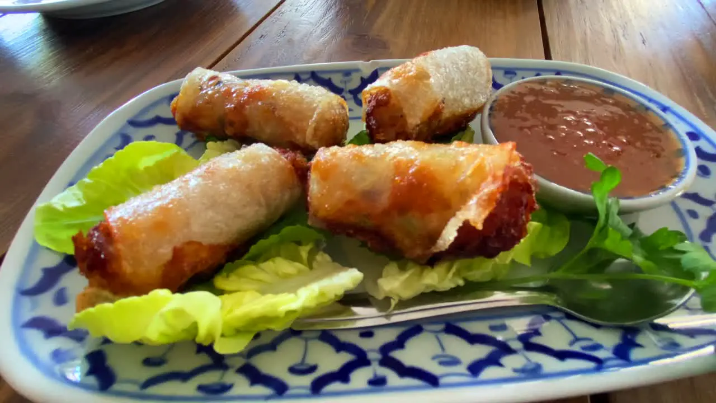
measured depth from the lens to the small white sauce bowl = 21.7 cm
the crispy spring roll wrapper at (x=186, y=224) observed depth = 20.0 cm
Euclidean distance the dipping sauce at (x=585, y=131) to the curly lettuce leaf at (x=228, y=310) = 15.2 cm
